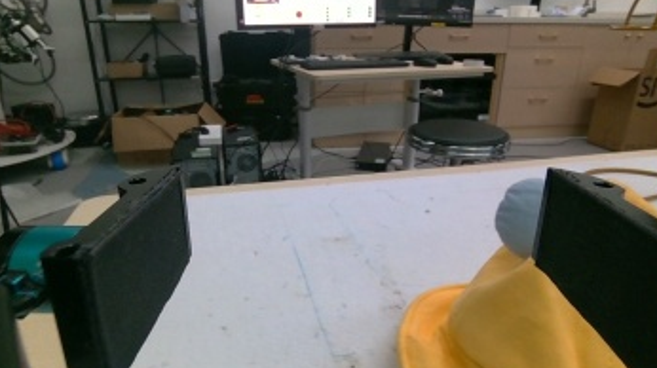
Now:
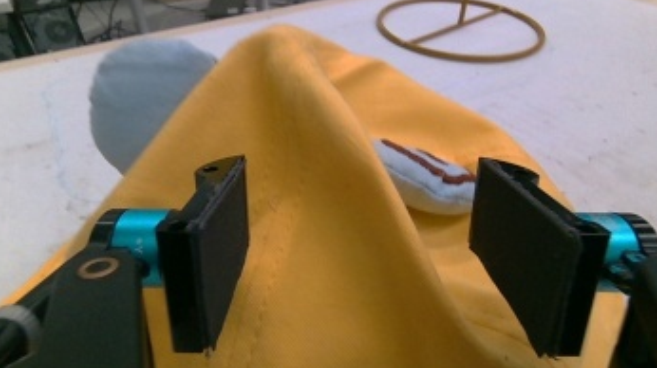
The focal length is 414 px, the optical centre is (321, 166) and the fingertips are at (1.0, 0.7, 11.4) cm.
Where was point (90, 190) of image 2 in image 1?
[393, 275]
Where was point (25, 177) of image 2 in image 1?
[343, 259]
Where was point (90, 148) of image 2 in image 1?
[380, 247]
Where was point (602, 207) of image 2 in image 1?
out of view
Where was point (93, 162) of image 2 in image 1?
[388, 257]
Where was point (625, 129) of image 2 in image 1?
out of view
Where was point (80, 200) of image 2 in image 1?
[388, 280]
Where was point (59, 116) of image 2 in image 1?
[349, 222]
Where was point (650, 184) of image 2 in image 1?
out of view
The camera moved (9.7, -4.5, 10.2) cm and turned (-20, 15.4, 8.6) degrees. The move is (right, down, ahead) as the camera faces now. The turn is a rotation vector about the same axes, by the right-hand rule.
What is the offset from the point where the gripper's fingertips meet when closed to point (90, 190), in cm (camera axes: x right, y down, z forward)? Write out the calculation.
Same point in image 1: (393, 275)
Lens distortion: small
With the camera's turn undone = (393, 275) rotated by (20, -15.4, -8.6) degrees = (284, 124)
Parallax in x = 284 - 90 = 194 px
Pixels from centre = 284 - 321 = -37 px
Depth = (focal length * move right - pixels from centre * move ahead) / parallax = (414 * 9.7 - (-37) * 10.2) / 194 = (4015.8 - (-377.4)) / 194 = 4393.2 / 194 = 22.6 cm
Right of the camera = (x - centre x) * depth / focal length = (90 - 321) * 22.6 / 414 = -12.6 cm
Down from the camera = (y - centre y) * depth / focal length = (190 - 166) * 22.6 / 414 = 1.3 cm
Offset = (right, down, depth) - fingertips = (-12.6, 1.3, 22.6) - (1.0, 0.7, 11.4) = (-13.6, 0.6, 11.2) cm
Between the fingers? no
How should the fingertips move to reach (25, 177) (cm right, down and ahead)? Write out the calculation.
Same point in image 1: (343, 259)
Lens distortion: small
With the camera's turn undone = (343, 259) rotated by (20, -15.4, -8.6) degrees = (233, 117)
Parallax in x = 233 - 25 = 208 px
Pixels from centre = 233 - 321 = -88 px
Depth = (focal length * move right - pixels from centre * move ahead) / parallax = (414 * 9.7 - (-88) * 10.2) / 208 = (4015.8 - (-897.6)) / 208 = 4913.4 / 208 = 23.6 cm
Right of the camera ~ -17.0 cm
Down from the camera ~ 0.6 cm
Offset = (right, down, depth) - fingertips = (-17.0, 0.6, 23.6) - (1.0, 0.7, 11.4) = (-18.0, -0.1, 12.2) cm
Between the fingers? no
